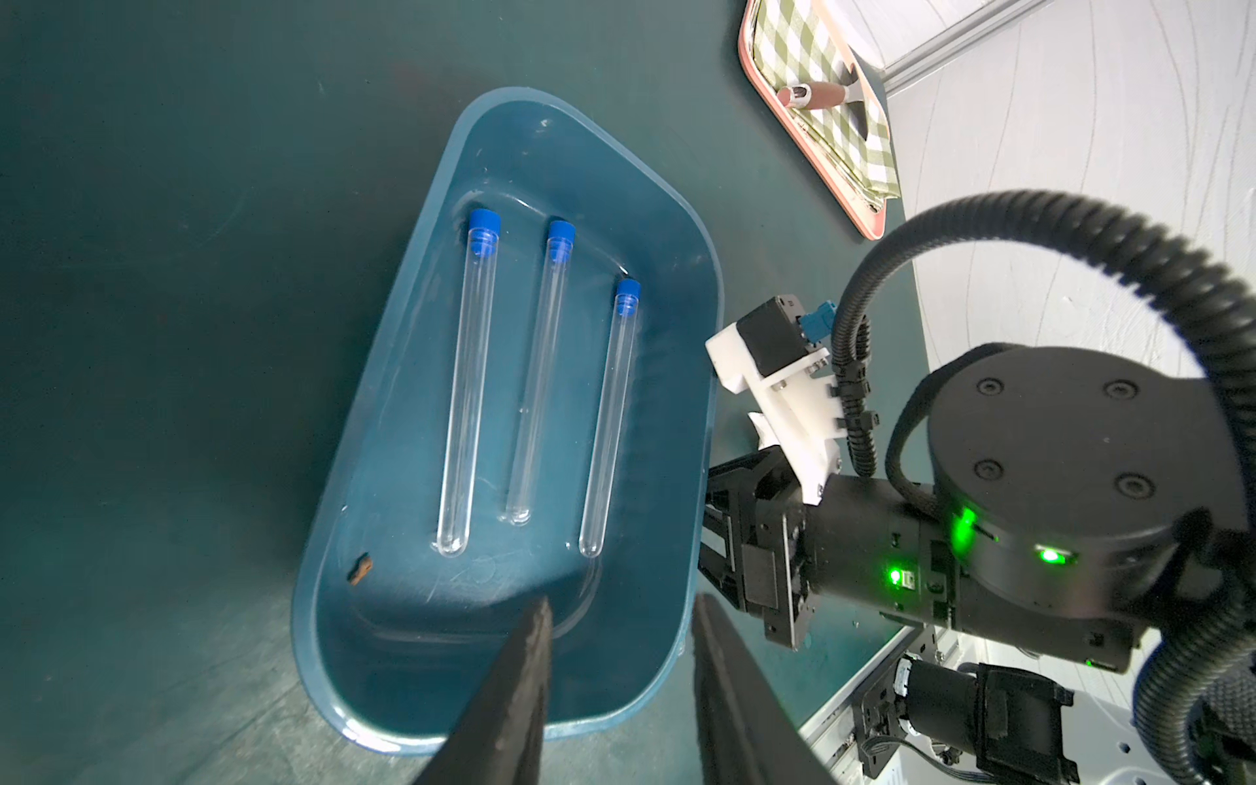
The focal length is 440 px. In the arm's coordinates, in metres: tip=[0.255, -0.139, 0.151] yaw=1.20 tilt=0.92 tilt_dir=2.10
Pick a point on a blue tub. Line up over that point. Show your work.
Blue tub: at (420, 611)
Going straight down, the gripper lands at: (431, 549)
Offset right in the image ≈ -0.003 m
Offset up in the image ≈ -0.024 m
Image right, in the arm's axes = (cos(yaw), sin(yaw)) = (cos(1.20), sin(1.20)) = (0.362, 0.932)
Image up, in the arm's axes = (-sin(yaw), cos(yaw)) = (-0.932, 0.362)
Move = offset right * image right + offset up * image up = -0.003 * (0.362, 0.932) + (-0.024) * (-0.932, 0.362) = (0.021, -0.011) m
New position = tip + move = (0.255, -0.139) + (0.021, -0.011) = (0.276, -0.150) m
Distance to move = sqrt(0.021^2 + (-0.011)^2) = 0.024 m
Lined up to begin with (within 0.02 m)? 0.024 >= 0.02, so no
